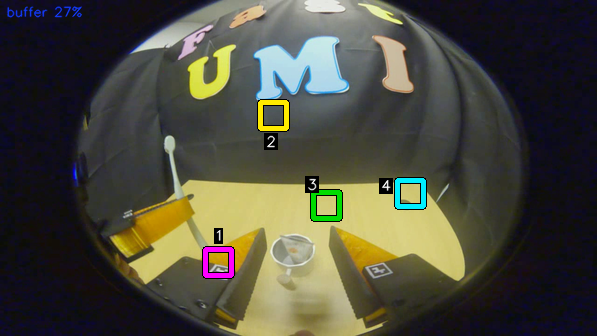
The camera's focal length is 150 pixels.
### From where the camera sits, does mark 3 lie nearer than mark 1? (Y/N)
N.

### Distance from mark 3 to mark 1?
About 41.4 cm.

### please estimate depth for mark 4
About 43.9 cm.

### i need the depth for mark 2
About 52.7 cm.

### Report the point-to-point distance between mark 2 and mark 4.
About 61.2 cm.

